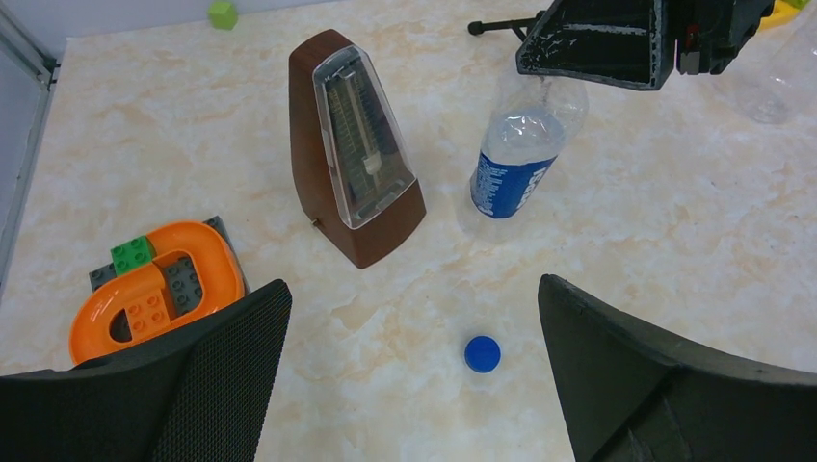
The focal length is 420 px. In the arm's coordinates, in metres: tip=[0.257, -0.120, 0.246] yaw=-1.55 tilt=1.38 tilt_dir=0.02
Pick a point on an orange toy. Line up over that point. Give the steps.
Orange toy: pixel (134, 294)
Spot straight below the gripper: (415, 389)
Gap right in the image ~ -0.248 m
Gap up in the image ~ 0.074 m
Image right, in the arm's axes = (cos(yaw), sin(yaw)) = (cos(-1.55), sin(-1.55)) = (0.021, -1.000)
Image up, in the arm's axes = (-sin(yaw), cos(yaw)) = (1.000, 0.021)
Move = gap right * image right + gap up * image up = -0.248 * (0.021, -1.000) + 0.074 * (1.000, 0.021) = (0.069, 0.250) m
Goal = tip + move = (0.257, -0.120) + (0.069, 0.250) = (0.326, 0.130) m
Distance to move = sqrt(0.069**2 + 0.250**2) = 0.259 m
Lined up to begin with (within 0.02 m)? 0.259 >= 0.02, so no
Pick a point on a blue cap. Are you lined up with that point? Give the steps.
Blue cap: pixel (484, 355)
Spot straight below the gripper: (415, 389)
Gap right in the image ~ 0.059 m
Gap up in the image ~ 0.026 m
Image right, in the arm's axes = (cos(yaw), sin(yaw)) = (cos(-1.55), sin(-1.55)) = (0.021, -1.000)
Image up, in the arm's axes = (-sin(yaw), cos(yaw)) = (1.000, 0.021)
Move = gap right * image right + gap up * image up = 0.059 * (0.021, -1.000) + 0.026 * (1.000, 0.021) = (0.027, -0.058) m
Goal = tip + move = (0.257, -0.120) + (0.027, -0.058) = (0.284, -0.178) m
Distance to move = sqrt(0.027**2 + (-0.058)**2) = 0.064 m
Lined up (within 0.02 m)? 0.064 >= 0.02, so no
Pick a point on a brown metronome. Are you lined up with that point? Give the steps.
Brown metronome: pixel (355, 182)
Spot straight below the gripper: (415, 389)
Gap right in the image ~ -0.045 m
Gap up in the image ~ 0.134 m
Image right, in the arm's axes = (cos(yaw), sin(yaw)) = (cos(-1.55), sin(-1.55)) = (0.021, -1.000)
Image up, in the arm's axes = (-sin(yaw), cos(yaw)) = (1.000, 0.021)
Move = gap right * image right + gap up * image up = -0.045 * (0.021, -1.000) + 0.134 * (1.000, 0.021) = (0.133, 0.048) m
Goal = tip + move = (0.257, -0.120) + (0.133, 0.048) = (0.390, -0.072) m
Distance to move = sqrt(0.133**2 + 0.048**2) = 0.141 m
Lined up (within 0.02 m)? 0.141 >= 0.02, so no
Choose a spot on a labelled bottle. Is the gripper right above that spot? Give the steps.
Labelled bottle: pixel (540, 108)
Spot straight below the gripper: (415, 389)
Gap right in the image ~ 0.078 m
Gap up in the image ~ 0.137 m
Image right, in the arm's axes = (cos(yaw), sin(yaw)) = (cos(-1.55), sin(-1.55)) = (0.021, -1.000)
Image up, in the arm's axes = (-sin(yaw), cos(yaw)) = (1.000, 0.021)
Move = gap right * image right + gap up * image up = 0.078 * (0.021, -1.000) + 0.137 * (1.000, 0.021) = (0.139, -0.075) m
Goal = tip + move = (0.257, -0.120) + (0.139, -0.075) = (0.396, -0.195) m
Distance to move = sqrt(0.139**2 + (-0.075)**2) = 0.158 m
Lined up (within 0.02 m)? 0.158 >= 0.02, so no
